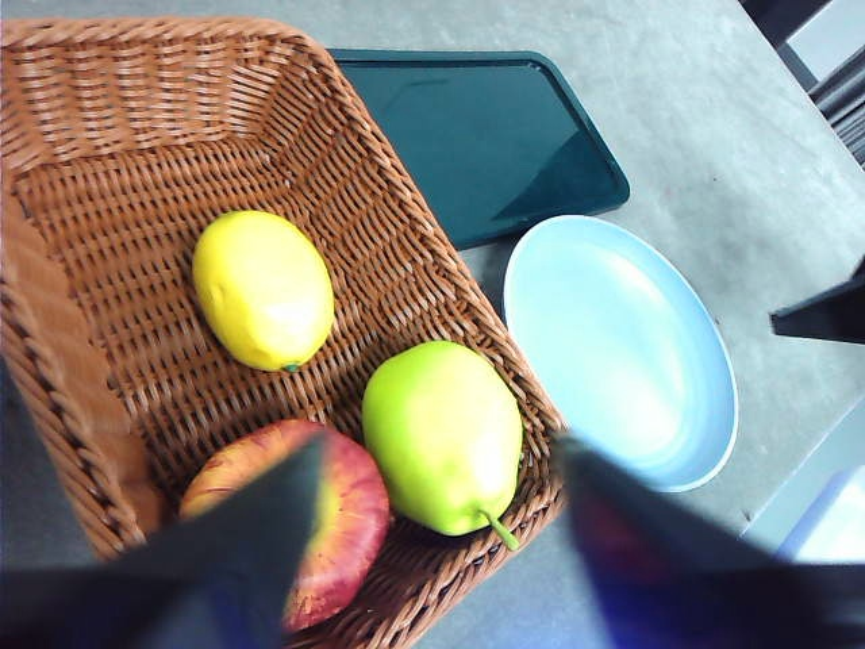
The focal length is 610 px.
the wicker basket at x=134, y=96 forward distance from tips along the gripper's axis (inches): 8.6
the yellow lemon side-to-side offset from the gripper axis (inches; count left as positive): 2.9
the green apple-like fruit separation from fingertips (inches): 4.9
L/R offset from the fingertips to the flat black tray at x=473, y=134 (inches; positive means left): -0.9
the empty light-blue plate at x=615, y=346 distance along gripper axis (inches): 11.9
required lateral move for the empty light-blue plate: right
wrist-cam vertical offset from the gripper's centerline to the wicker basket (inches; count up as positive): 2.8
